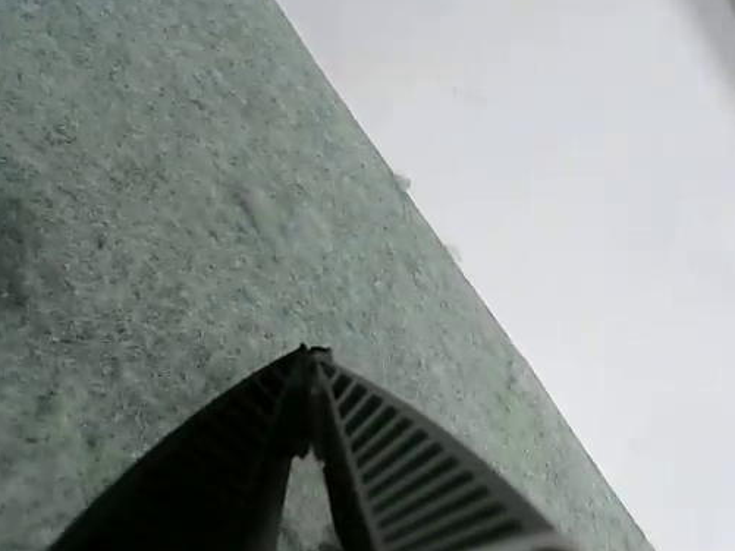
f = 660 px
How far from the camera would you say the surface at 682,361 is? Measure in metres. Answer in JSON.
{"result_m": 0.468}
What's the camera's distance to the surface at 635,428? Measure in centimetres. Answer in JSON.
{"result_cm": 50.0}
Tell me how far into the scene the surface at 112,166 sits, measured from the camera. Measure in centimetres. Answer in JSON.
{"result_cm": 25.0}
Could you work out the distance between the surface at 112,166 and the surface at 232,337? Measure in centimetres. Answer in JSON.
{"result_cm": 8.0}
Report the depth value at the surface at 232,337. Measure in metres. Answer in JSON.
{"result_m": 0.260}
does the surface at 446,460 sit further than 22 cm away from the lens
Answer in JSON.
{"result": false}
